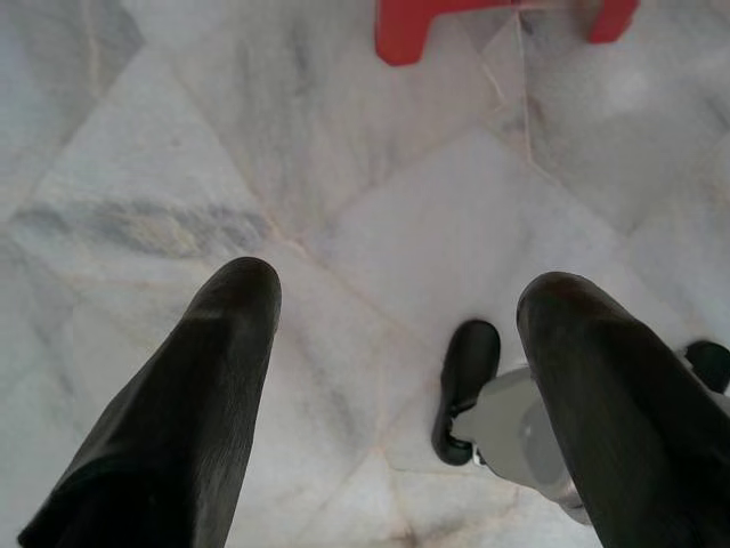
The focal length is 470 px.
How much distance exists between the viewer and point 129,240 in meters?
0.67

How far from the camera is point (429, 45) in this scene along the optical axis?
2.106ft

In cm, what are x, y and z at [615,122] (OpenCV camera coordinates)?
(33.9, -20.7, 63.1)

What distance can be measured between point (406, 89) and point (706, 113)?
0.41 m

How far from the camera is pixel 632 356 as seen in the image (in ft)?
0.23

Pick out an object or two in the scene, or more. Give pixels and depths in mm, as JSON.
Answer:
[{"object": "grey-veined white marble floor tiles", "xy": [205, 147], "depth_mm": 661}]

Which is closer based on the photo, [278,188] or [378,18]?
[378,18]

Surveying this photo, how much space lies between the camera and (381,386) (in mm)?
647

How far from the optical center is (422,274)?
0.64m

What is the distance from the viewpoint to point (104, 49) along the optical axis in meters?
0.67

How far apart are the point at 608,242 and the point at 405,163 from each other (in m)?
0.30

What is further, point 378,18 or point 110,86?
point 110,86

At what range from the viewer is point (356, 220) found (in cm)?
64.7

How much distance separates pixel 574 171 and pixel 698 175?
168 millimetres

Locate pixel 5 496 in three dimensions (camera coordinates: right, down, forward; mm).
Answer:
(-543, 333, 687)

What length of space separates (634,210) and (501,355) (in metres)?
0.27

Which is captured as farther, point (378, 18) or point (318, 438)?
point (318, 438)

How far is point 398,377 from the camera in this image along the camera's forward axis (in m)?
0.65
